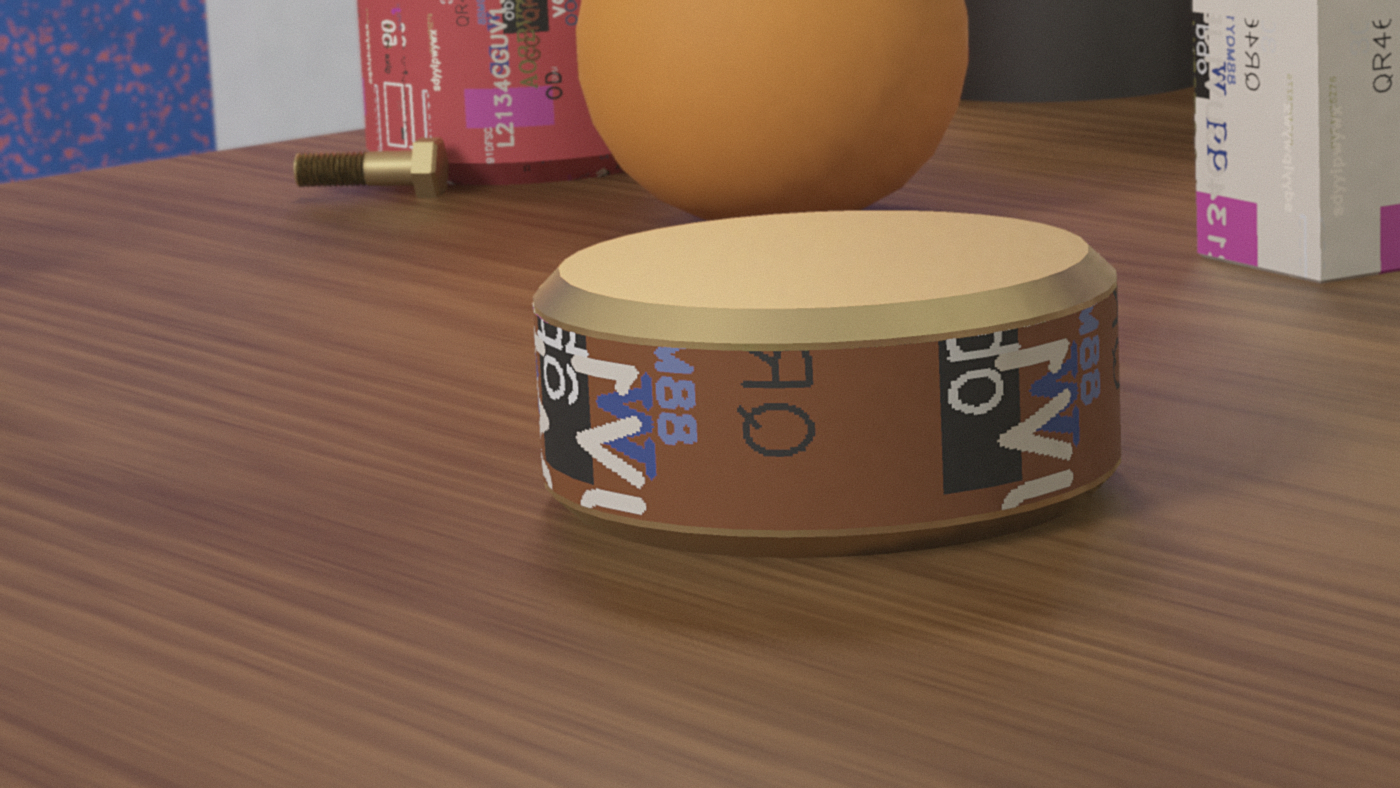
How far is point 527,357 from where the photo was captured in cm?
65.8

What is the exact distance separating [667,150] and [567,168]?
0.321ft

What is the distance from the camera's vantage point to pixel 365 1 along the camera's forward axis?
0.853m

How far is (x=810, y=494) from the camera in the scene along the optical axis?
20.07 inches

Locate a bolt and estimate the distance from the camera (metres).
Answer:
(379,168), 0.834 metres

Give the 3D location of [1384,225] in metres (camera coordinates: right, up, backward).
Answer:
(0.126, 0.031, -0.692)

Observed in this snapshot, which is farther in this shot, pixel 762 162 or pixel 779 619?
pixel 762 162

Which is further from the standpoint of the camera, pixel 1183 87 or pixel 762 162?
pixel 1183 87

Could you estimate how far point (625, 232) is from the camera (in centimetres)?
77.8

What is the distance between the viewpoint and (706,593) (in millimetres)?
501

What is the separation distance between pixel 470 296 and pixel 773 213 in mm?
73

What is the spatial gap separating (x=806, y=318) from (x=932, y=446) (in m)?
0.025

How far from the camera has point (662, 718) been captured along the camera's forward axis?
1.467 ft

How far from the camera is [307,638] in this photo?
489mm

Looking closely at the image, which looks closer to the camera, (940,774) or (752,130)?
(940,774)

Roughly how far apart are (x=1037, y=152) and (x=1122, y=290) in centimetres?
16.8

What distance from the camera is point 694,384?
511 mm

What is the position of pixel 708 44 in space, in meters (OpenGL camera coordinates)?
(0.002, 0.068, -0.735)
